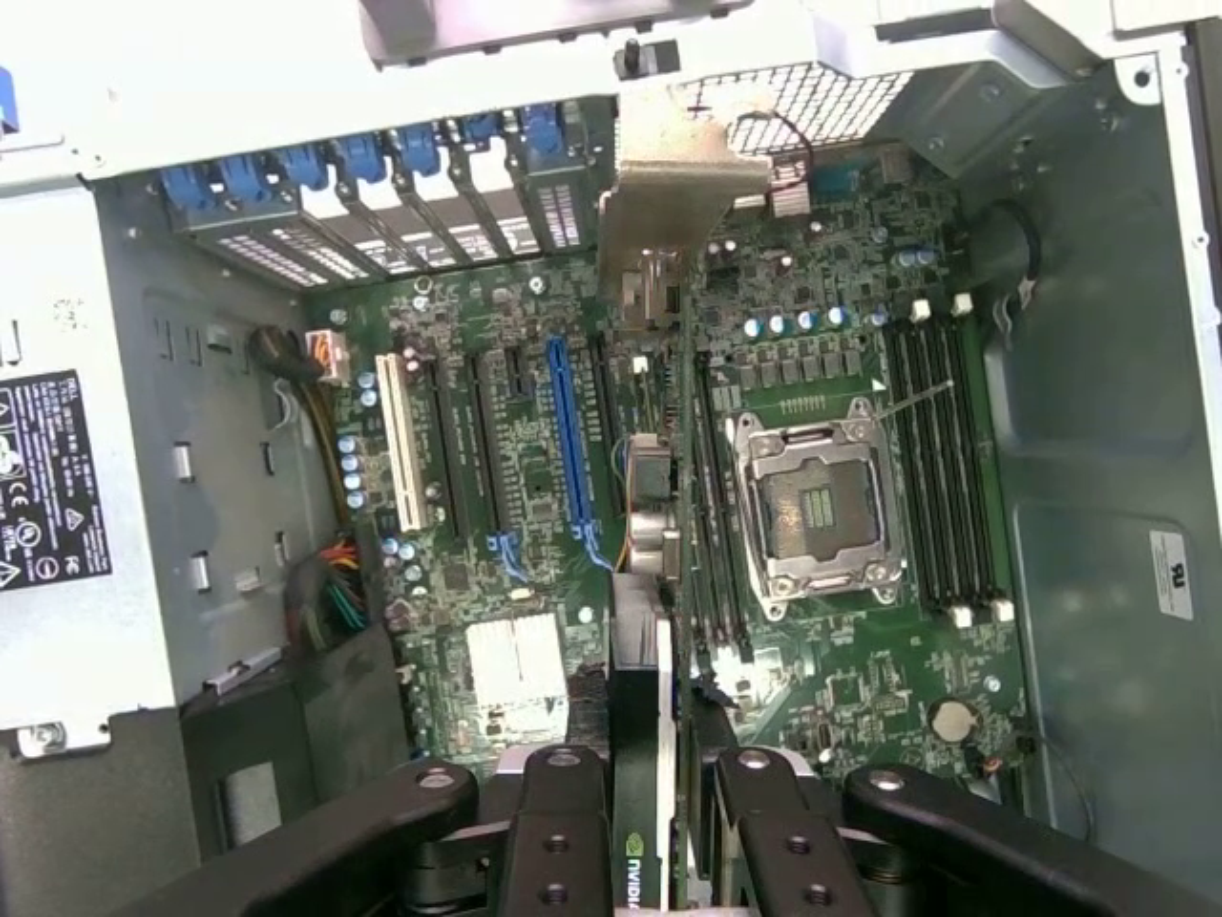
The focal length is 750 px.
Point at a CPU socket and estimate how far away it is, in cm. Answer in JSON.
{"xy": [816, 488], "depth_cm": 36.8}
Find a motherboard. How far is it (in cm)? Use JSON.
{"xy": [854, 639], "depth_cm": 37.2}
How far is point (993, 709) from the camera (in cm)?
37.2
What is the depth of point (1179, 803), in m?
0.265
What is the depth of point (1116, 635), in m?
0.294
